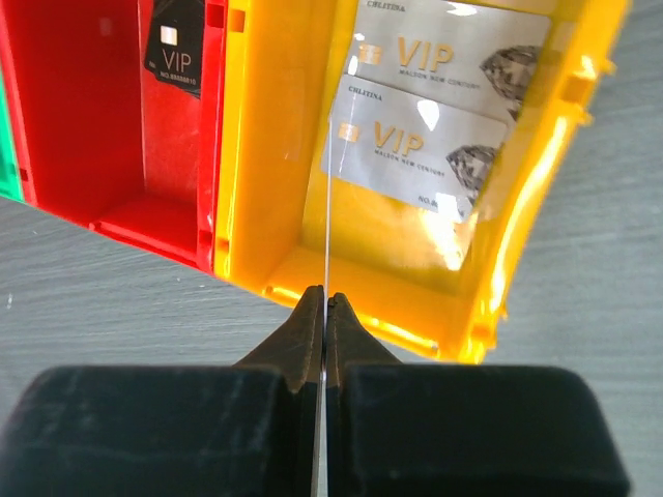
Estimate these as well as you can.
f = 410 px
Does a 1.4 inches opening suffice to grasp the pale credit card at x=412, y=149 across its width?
No.
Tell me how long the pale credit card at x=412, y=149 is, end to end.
~3.4 inches.
